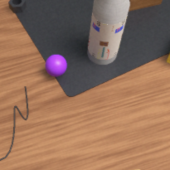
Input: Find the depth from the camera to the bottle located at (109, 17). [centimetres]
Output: It's 48 centimetres away.
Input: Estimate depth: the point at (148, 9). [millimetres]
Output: About 667 millimetres.
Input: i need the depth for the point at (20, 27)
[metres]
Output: I'd say 0.62 metres.
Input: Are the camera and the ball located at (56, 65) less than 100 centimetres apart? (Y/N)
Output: Y.
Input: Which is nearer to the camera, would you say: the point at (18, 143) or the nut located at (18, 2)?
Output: The point at (18, 143).
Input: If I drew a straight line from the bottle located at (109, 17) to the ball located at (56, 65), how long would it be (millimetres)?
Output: I get 120 millimetres.
